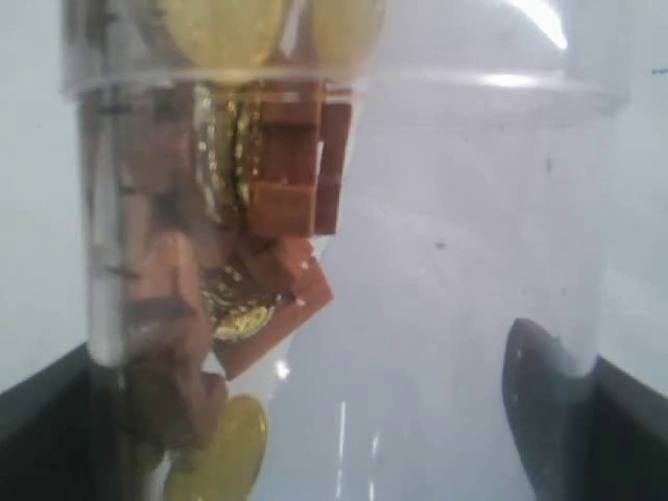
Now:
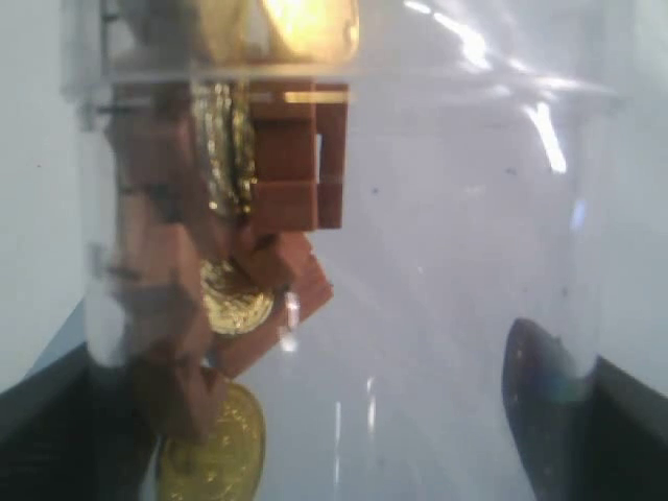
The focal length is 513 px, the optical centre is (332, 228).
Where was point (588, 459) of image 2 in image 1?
on the gripper
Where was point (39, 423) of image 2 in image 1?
on the gripper
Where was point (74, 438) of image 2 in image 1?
on the gripper
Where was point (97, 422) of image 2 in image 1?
on the gripper
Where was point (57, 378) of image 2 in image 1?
on the gripper
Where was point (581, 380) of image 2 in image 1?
on the gripper
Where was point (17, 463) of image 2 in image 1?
on the gripper
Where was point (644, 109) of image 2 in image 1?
out of view
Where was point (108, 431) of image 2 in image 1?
on the gripper
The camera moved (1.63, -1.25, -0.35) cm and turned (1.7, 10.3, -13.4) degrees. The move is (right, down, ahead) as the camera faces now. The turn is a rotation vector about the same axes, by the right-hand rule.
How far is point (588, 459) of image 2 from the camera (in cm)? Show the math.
Match in image 1: it moves with the camera, so can't triangulate
Estimated depth ≈ 8.3 cm
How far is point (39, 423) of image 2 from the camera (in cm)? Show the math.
Match in image 1: it moves with the camera, so can't triangulate
Estimated depth ≈ 7.2 cm
